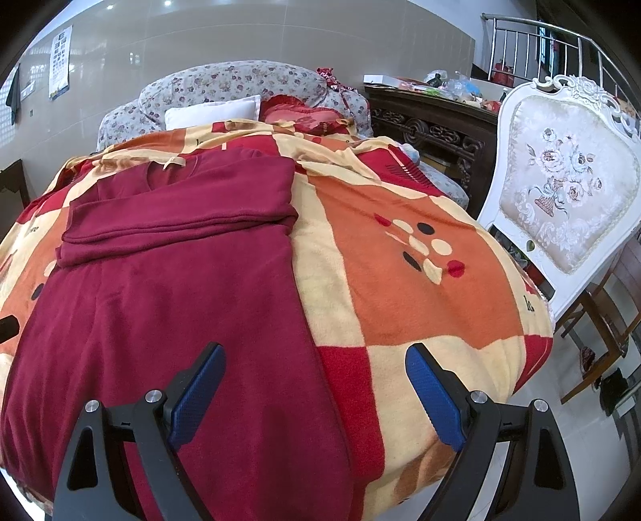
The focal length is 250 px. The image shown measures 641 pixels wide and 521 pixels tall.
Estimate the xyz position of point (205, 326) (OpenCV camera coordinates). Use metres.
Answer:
(-0.085, 0.038, 0.173)

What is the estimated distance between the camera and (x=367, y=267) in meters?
0.26

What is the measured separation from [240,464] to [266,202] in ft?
0.87

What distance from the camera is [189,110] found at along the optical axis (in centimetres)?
73.5

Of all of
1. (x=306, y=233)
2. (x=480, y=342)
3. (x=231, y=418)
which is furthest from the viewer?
(x=306, y=233)

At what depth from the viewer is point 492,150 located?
24.93 inches

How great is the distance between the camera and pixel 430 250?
315 millimetres

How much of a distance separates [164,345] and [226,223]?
16.3 centimetres

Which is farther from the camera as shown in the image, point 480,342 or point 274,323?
point 480,342

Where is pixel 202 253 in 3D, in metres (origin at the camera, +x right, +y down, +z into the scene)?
(-0.118, -0.025, 0.238)

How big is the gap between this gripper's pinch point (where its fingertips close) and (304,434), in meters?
0.06

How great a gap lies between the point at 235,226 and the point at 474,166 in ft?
3.04

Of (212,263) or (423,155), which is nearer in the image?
(212,263)

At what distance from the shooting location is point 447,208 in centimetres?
40.6

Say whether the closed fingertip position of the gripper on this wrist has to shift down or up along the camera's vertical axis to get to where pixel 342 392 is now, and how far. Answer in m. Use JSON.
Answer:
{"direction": "down", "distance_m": 0.040}

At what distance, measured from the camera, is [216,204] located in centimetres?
28.5

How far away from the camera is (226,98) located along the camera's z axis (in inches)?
31.25

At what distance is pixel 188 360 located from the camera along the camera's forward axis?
0.15 meters

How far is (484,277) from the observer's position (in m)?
0.27

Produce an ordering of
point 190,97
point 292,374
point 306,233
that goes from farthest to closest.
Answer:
point 190,97 → point 306,233 → point 292,374

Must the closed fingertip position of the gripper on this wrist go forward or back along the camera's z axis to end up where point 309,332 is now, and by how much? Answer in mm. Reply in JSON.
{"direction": "forward", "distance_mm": 51}

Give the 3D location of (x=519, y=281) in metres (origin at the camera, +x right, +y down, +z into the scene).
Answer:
(0.318, 0.008, 0.287)

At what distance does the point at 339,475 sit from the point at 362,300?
0.493 feet

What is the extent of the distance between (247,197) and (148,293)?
0.551ft

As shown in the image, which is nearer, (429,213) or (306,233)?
(306,233)

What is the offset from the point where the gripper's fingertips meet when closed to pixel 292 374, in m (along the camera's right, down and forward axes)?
(-0.016, 0.027, 0.021)

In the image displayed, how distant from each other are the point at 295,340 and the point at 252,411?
0.06 meters
